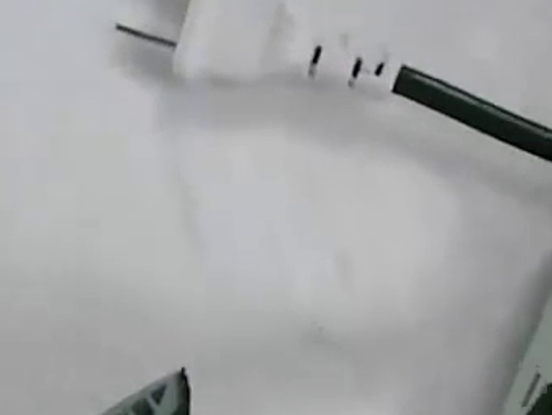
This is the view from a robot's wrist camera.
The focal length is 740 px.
Check: the spot at pixel (x=112, y=43) nearer than 9.8cm to camera? Return a boolean.

false

i need the depth for the spot at pixel (x=498, y=76)
Use cm.

12.3cm

At what distance from the camera does the spot at pixel (x=295, y=222) appear? Use cm.

12.7cm

need distance the spot at pixel (x=498, y=76) to the spot at pixel (x=277, y=392)
Use cm.

6.5cm

Guess how far the spot at pixel (x=469, y=386) is from the lens. Use cm.

13.2cm

What is the depth value of the spot at pixel (x=292, y=261)? Use cm.

12.9cm

Depth of the spot at pixel (x=297, y=159) from the viewer? Use cm.

12.6cm

Depth estimate for the spot at pixel (x=277, y=392), please. Use cm.

13.2cm

